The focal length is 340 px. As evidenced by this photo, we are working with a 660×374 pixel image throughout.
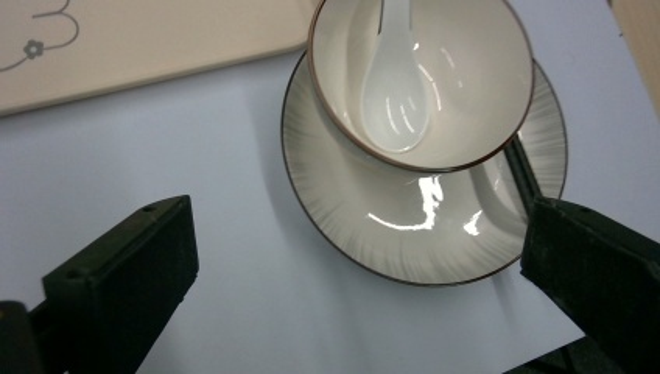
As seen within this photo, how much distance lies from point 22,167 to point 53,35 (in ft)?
0.280

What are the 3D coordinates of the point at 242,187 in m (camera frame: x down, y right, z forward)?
(0.001, -0.055, 0.215)

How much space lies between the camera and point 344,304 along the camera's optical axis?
0.214m

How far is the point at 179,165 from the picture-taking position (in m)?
0.212

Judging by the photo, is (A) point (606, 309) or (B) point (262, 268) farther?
(B) point (262, 268)

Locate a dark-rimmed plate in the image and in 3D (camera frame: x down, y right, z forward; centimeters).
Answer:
[366, 234], at (3.0, 2.3, 20.8)

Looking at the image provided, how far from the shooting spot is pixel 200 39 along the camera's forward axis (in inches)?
8.75

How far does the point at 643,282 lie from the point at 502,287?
18.7 cm

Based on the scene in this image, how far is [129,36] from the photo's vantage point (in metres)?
0.217

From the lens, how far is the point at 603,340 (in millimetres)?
70

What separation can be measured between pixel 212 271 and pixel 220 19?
0.543ft

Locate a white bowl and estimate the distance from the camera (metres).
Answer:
[435,117], 0.212 metres

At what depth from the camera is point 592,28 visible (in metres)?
0.270

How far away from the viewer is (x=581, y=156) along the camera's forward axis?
0.825 ft

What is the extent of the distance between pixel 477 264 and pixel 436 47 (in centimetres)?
13.1

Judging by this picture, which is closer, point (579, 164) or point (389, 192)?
point (389, 192)

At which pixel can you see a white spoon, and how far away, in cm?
(396,94), 20.1 cm

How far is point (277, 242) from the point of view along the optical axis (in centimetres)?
21.4

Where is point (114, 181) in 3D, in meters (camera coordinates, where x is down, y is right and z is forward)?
(-0.003, -0.131, 0.205)

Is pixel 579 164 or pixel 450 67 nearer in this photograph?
pixel 450 67
